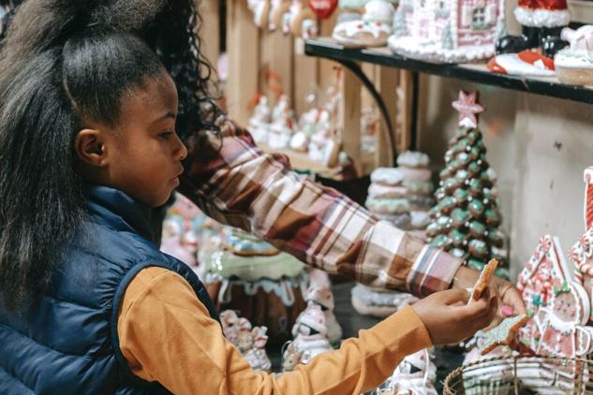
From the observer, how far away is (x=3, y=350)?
1738 millimetres

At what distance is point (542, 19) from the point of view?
2.20m

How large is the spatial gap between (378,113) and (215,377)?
149 cm

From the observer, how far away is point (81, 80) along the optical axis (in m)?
1.61

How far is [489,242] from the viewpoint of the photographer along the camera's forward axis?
245cm

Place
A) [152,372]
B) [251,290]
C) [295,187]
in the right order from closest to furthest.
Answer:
1. [152,372]
2. [295,187]
3. [251,290]

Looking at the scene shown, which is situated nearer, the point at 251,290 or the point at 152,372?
the point at 152,372

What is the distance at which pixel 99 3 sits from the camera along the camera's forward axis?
1.70 meters

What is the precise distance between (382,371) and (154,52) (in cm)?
48

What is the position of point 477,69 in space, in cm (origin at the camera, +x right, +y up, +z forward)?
(30, 22, 229)

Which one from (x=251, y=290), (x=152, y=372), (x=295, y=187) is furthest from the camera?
(x=251, y=290)

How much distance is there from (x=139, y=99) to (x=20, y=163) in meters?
0.16

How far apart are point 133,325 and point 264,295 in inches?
36.1

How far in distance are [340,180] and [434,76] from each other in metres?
0.31

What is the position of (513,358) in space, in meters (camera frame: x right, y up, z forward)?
(0.34, -0.26, 2.18)

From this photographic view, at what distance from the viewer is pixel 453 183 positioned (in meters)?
2.44

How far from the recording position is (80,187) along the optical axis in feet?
5.36

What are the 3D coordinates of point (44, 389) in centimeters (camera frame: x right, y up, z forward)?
(-30, -23, 164)

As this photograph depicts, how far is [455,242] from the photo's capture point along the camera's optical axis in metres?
2.42

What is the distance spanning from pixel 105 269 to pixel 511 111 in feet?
4.11

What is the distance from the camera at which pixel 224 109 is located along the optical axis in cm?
227

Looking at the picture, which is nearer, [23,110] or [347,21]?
[23,110]

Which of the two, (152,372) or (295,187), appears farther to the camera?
(295,187)
